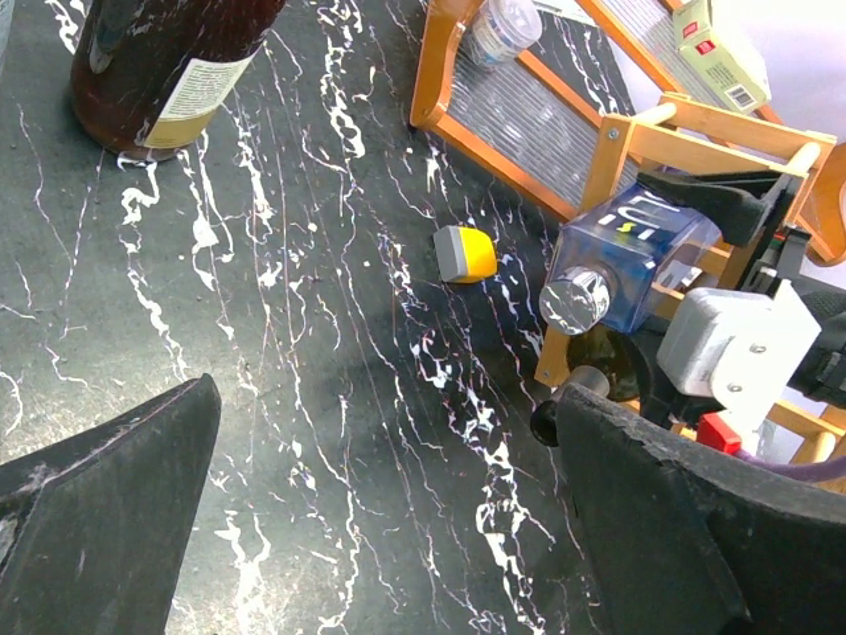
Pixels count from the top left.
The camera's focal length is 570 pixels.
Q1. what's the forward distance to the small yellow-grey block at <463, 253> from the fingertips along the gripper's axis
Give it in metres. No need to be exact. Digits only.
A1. 0.25

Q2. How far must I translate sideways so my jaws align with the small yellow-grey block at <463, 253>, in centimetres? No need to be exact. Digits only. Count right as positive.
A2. +6

